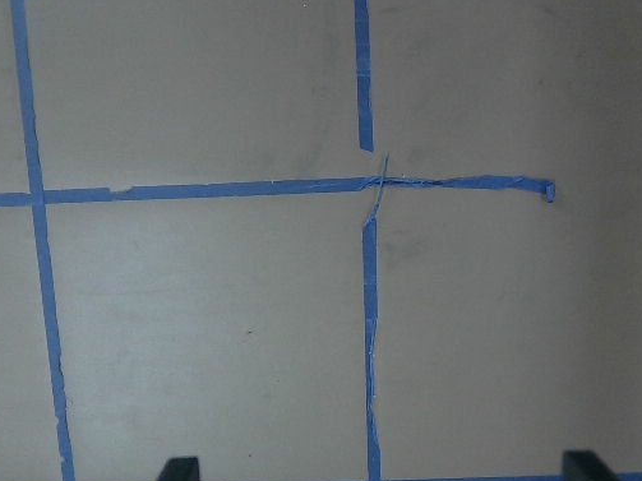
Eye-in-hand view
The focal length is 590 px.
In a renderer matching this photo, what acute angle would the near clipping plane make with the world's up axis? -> 82°
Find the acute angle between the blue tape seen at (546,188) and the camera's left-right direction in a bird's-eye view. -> 1°
